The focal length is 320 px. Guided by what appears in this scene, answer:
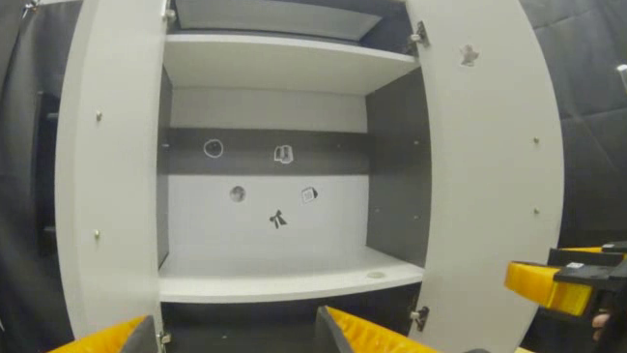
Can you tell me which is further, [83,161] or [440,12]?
[440,12]

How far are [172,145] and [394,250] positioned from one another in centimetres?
52.5

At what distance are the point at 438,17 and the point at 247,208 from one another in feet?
1.851

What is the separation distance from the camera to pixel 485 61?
14.91 inches

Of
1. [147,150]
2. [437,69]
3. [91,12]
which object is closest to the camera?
[91,12]

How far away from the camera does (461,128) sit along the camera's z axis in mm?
451

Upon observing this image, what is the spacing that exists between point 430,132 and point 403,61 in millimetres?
152

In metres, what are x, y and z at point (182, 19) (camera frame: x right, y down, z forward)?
(-0.273, -0.401, 0.560)

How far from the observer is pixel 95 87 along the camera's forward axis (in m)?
0.170

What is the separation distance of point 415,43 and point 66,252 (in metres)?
0.627

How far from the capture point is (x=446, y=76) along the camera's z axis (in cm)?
46.6

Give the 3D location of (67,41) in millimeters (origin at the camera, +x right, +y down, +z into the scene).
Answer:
(-670, -445, 584)

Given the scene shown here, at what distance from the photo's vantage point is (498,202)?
38.3cm

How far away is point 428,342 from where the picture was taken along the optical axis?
464 mm

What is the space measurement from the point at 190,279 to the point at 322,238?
0.316 m

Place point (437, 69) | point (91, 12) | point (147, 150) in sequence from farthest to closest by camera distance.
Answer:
point (437, 69) → point (147, 150) → point (91, 12)

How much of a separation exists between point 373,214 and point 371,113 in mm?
260

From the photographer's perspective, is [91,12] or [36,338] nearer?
[91,12]

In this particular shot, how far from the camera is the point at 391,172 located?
638 mm

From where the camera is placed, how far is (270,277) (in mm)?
503

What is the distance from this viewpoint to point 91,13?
0.470ft

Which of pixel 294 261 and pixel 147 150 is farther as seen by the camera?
pixel 294 261

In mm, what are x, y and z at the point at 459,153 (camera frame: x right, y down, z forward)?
(238, -38, 458)
